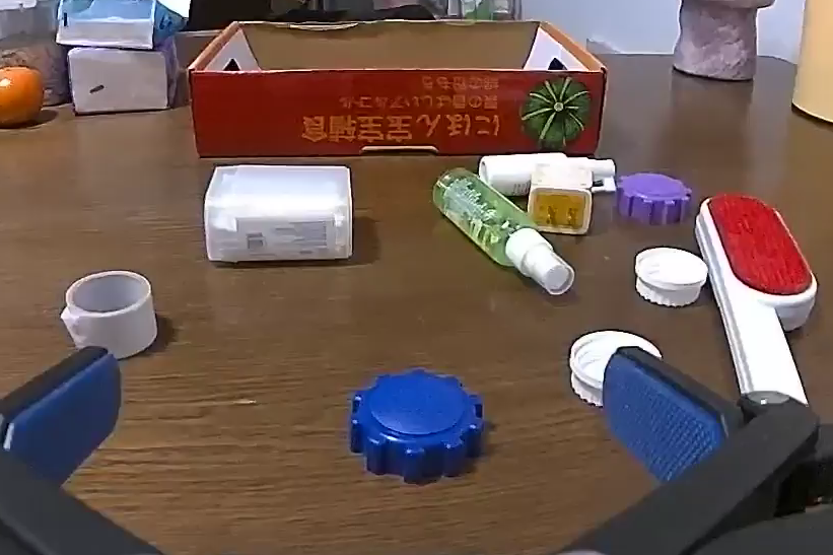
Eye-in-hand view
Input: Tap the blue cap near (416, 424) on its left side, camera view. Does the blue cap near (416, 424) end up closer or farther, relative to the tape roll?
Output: Farther
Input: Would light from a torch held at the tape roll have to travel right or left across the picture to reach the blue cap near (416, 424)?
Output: Right
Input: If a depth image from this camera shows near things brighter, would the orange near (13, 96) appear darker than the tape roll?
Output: Yes
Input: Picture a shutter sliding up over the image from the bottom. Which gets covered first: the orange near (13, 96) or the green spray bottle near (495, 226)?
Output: The green spray bottle
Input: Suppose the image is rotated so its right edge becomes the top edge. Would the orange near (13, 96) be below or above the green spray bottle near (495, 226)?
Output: Below
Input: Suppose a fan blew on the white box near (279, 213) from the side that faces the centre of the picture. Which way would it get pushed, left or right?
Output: Left
